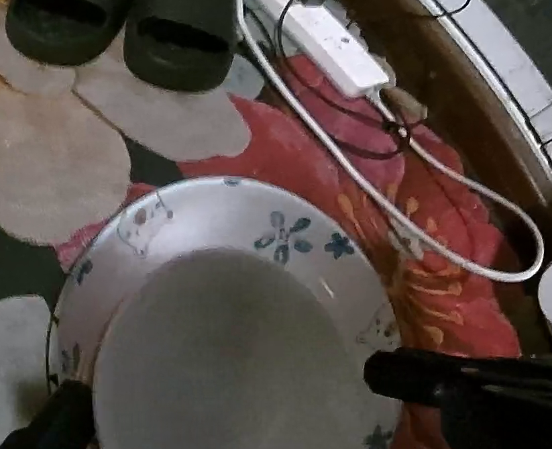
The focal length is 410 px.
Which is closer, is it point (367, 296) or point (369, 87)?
point (367, 296)

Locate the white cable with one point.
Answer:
(341, 156)

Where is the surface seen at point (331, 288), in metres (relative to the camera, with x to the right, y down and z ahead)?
(0.034, 0.039, 0.250)

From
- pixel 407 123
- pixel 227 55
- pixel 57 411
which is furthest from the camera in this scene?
pixel 407 123

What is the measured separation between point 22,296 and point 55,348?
0.07m

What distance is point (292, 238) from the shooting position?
249mm

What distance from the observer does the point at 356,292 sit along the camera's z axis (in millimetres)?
245

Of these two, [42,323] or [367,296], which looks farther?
[367,296]

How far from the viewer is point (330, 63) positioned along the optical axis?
1.401 feet

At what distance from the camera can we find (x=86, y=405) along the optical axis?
98 millimetres

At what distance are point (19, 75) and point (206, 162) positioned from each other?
160 millimetres

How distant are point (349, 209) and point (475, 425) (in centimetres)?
28.3

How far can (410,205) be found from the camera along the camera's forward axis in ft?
1.36

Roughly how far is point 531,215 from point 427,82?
242mm

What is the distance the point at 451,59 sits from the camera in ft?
1.71

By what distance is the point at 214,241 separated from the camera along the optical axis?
23.2 centimetres

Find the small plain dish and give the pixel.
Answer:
(221,358)

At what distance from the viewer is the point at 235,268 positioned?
0.467ft

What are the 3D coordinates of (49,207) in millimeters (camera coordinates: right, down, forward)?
(-135, -13, 221)
